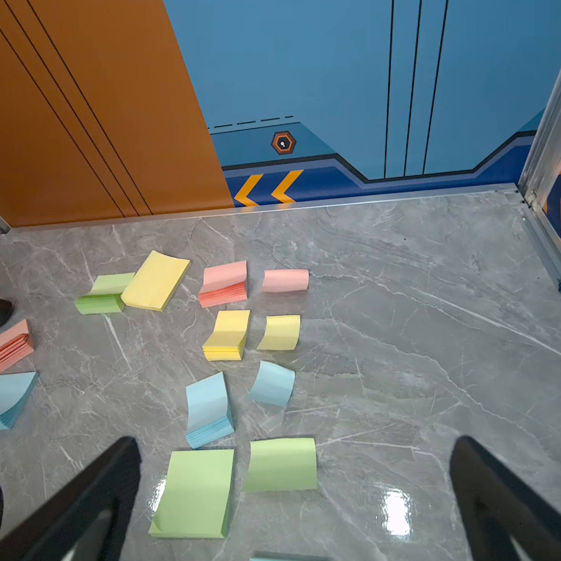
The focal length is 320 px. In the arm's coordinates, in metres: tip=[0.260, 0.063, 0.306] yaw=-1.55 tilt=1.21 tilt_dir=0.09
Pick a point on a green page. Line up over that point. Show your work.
Green page: pixel (192, 512)
Where the gripper would land: (350, 546)
Offset right in the picture ≈ -0.161 m
Offset up in the picture ≈ 0.024 m
Picture right, in the arm's axes = (cos(yaw), sin(yaw)) = (cos(-1.55), sin(-1.55)) = (0.021, -1.000)
Picture up, in the arm's axes = (-sin(yaw), cos(yaw)) = (1.000, 0.021)
Move = offset right × picture right + offset up × picture up = -0.161 × (0.021, -1.000) + 0.024 × (1.000, 0.021) = (0.021, 0.162) m
Target = tip + move = (0.260, 0.063) + (0.021, 0.162) = (0.281, 0.225) m
Distance to move = √(0.021² + 0.162²) = 0.163 m
Lined up before the move (within 0.02 m)? 0.163 ≥ 0.02, so no
